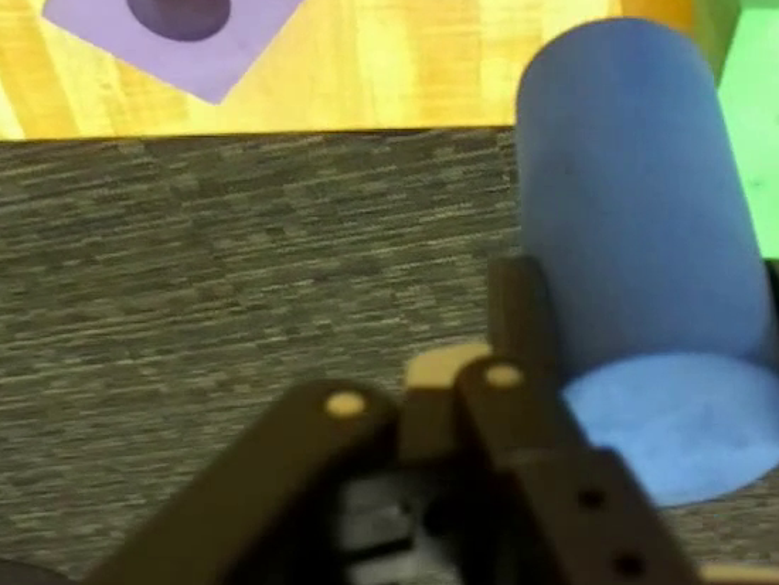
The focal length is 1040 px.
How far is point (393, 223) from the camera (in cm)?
221.3
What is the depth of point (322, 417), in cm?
11.3
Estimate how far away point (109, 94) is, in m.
0.47
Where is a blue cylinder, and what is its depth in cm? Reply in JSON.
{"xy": [628, 150], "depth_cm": 16.9}
